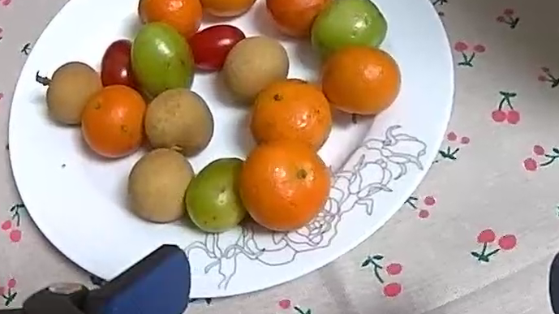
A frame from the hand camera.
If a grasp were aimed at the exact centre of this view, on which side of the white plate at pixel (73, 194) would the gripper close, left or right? right
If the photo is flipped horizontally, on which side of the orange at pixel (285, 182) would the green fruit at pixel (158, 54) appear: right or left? right
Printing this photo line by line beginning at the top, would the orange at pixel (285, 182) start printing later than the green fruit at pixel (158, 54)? yes
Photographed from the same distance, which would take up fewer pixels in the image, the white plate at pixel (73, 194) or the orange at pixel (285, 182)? the orange
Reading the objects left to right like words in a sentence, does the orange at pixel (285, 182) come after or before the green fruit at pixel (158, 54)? after
